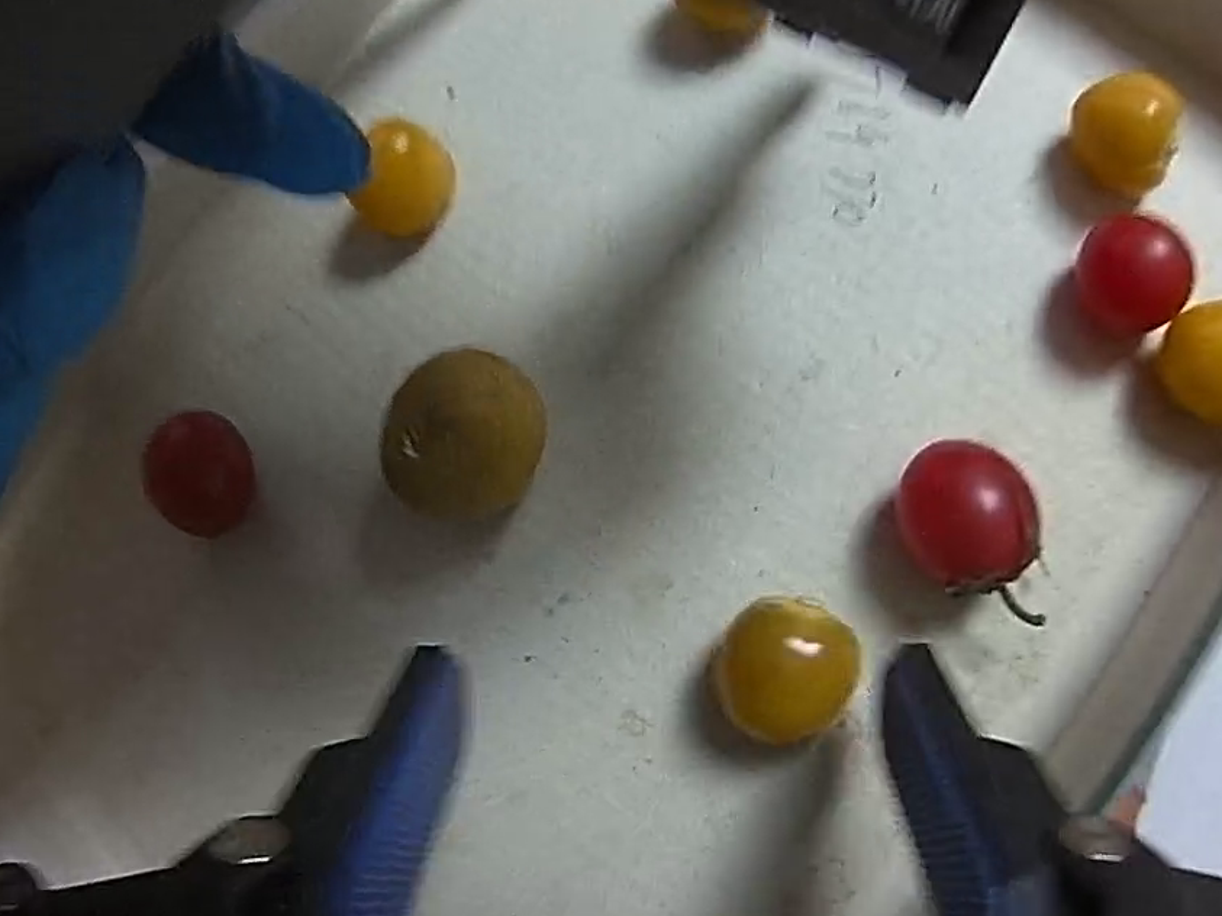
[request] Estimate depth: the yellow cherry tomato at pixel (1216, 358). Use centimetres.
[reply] Close to 12.6 cm.
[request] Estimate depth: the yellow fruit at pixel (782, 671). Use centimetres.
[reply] Close to 12.5 cm.
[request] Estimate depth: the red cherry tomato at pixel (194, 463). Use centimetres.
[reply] Close to 14.4 cm.
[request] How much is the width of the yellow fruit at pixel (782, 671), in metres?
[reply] 0.021 m, roughly.
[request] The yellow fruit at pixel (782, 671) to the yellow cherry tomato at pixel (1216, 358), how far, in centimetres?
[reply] roughly 8.7 cm
